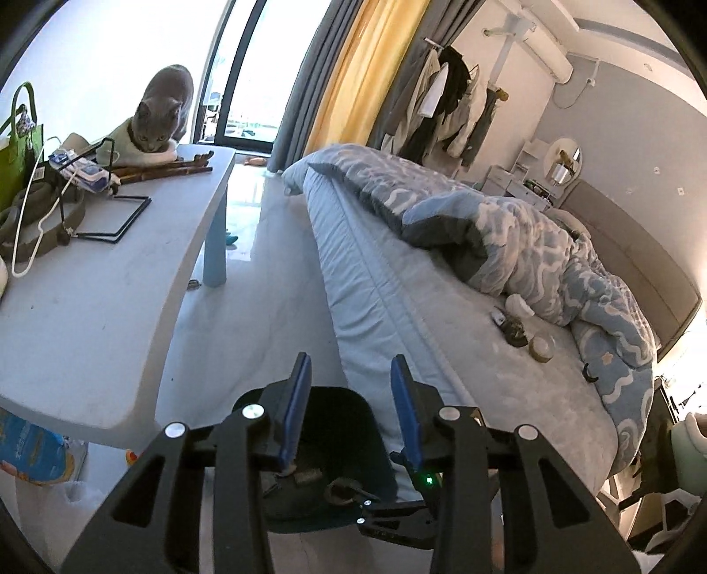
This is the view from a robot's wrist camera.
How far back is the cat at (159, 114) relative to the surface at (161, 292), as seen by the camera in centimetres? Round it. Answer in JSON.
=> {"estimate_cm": 11}
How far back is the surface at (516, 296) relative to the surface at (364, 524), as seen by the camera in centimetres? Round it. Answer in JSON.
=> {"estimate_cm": 29}
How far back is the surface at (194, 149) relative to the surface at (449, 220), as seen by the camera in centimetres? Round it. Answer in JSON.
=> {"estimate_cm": 13}
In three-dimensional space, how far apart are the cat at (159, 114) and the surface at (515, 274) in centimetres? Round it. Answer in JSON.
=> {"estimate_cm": 77}
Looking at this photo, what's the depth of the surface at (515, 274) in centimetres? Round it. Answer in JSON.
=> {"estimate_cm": 48}
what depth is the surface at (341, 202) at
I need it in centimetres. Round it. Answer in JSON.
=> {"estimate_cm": 74}
